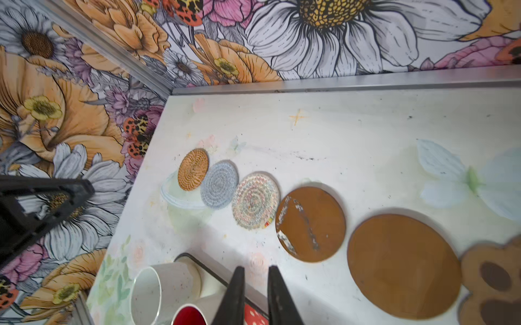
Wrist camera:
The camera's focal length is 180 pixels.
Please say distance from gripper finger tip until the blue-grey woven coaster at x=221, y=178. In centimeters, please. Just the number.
33.3
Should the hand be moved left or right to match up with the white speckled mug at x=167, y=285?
left
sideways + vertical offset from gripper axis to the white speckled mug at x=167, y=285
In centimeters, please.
left 14.3 / down 20.6
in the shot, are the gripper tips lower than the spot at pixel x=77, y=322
no
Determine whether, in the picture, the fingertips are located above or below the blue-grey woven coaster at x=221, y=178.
below
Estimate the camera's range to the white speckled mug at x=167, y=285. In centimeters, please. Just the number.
30.3
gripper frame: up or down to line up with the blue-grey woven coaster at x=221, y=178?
down
